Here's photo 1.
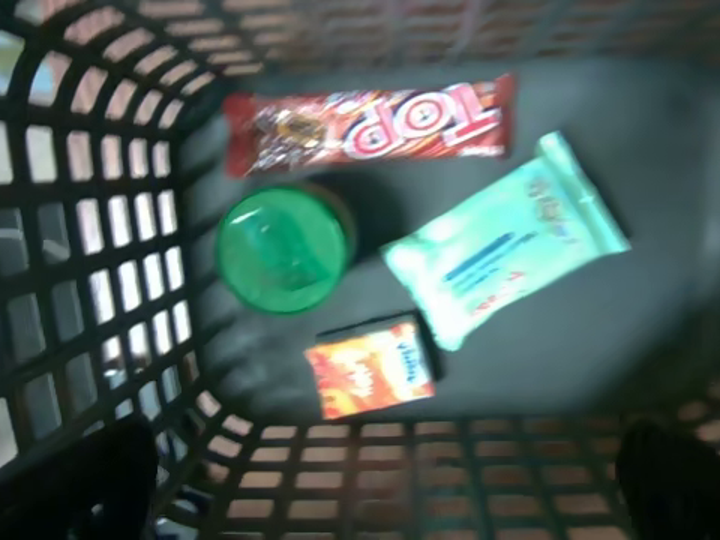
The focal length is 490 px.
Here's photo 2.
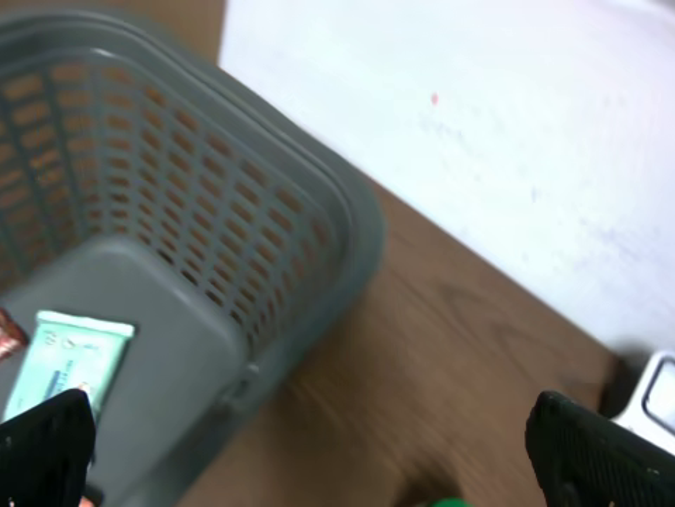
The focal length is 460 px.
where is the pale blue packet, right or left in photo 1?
right
